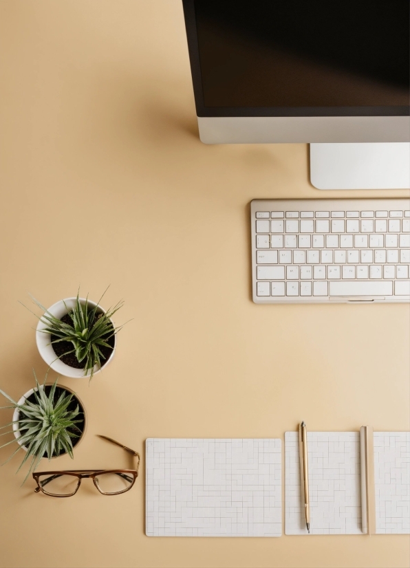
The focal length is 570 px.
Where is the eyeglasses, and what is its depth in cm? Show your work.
Location: (98, 477)
Edges: (34, 489), (137, 472)
Span in the image = sqrt((137 - 34)**2 + (489 - 472)**2) = 104 px
Real span ~ 14.0 cm
Distance from the camera = focal length * real span / span in the image = 570 * 14.0 / 104 = 76.7 cm
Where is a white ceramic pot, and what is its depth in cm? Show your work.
Location: (49, 348)
Edges: (61, 300), (69, 376)
Span in the image = sqrt((69 - 61)**2 + (376 - 300)**2) = 76 px
Real span ~ 9.7 cm
Distance from the camera = focal length * real span / span in the image = 570 * 9.7 / 76 = 72.8 cm
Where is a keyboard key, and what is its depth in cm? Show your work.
Location: (360, 288)
Edges: (329, 288), (392, 288)
Span in the image = 392 - 329 = 63 px
Real span ~ 8.4 cm
Distance from the camera = focal length * real span / span in the image = 570 * 8.4 / 63 = 76.0 cm
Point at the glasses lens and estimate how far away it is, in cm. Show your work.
Location: (58, 484)
Edges: (38, 482), (78, 485)
Span in the image = sqrt((78 - 38)**2 + (485 - 482)**2) = 40 px
Real span ~ 5.3 cm
Distance from the camera = focal length * real span / span in the image = 570 * 5.3 / 40 = 75.5 cm
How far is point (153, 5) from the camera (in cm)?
77.5
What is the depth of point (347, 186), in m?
0.758
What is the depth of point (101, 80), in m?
0.777
